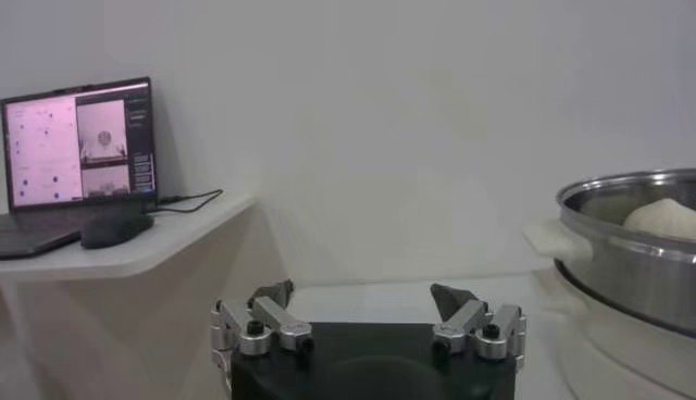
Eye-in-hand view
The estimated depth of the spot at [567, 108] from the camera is 62.8 centimetres.
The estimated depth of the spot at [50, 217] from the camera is 65.2 centimetres.
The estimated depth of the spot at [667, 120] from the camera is 61.0 centimetres.
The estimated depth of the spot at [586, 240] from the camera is 32.1 centimetres.
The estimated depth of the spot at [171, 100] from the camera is 72.2 centimetres.
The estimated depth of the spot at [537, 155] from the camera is 64.9 centimetres.
